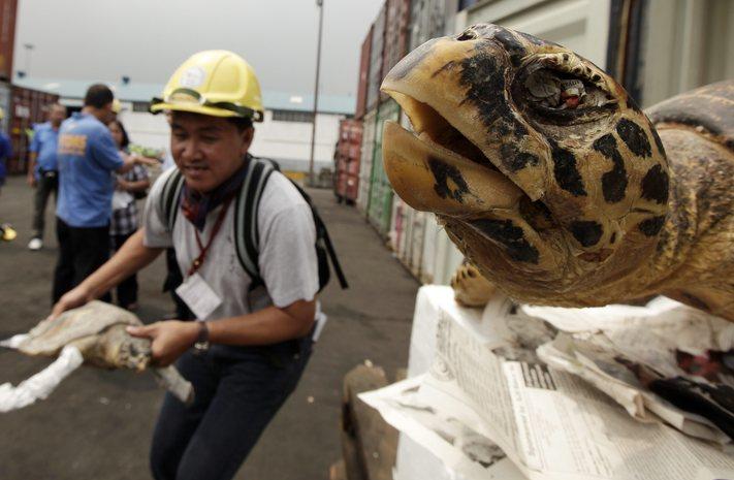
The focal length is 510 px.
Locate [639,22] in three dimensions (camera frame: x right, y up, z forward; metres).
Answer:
(0.84, 0.67, 1.58)

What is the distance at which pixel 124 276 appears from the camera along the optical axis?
1.67 metres

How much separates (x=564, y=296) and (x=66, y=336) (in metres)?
1.09

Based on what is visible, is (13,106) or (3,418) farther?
(13,106)

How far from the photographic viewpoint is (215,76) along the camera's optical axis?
137cm

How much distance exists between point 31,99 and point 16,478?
611 inches

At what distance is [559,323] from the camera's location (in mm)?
1199

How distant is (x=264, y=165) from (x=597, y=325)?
0.93 metres

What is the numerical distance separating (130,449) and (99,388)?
0.64 metres

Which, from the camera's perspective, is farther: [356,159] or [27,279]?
[356,159]

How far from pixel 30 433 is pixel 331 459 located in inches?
51.8

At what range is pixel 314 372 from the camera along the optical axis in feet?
10.1

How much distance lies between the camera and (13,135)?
1361 centimetres

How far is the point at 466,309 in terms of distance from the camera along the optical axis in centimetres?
125

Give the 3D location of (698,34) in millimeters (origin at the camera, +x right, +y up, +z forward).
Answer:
(921, 571, 1430)

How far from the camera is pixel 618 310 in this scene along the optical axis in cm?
131

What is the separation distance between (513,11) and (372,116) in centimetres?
728

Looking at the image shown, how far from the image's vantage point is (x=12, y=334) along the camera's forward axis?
3.18m

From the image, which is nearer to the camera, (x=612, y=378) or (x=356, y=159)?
(x=612, y=378)

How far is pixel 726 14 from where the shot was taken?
4.50 feet

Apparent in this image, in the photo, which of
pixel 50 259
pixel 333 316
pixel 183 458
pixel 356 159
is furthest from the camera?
pixel 356 159

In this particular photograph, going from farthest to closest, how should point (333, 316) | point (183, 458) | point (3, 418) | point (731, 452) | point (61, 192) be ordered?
point (333, 316), point (61, 192), point (3, 418), point (183, 458), point (731, 452)

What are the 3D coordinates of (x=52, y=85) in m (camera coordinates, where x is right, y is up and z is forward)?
(-20.20, 9.93, 33.06)
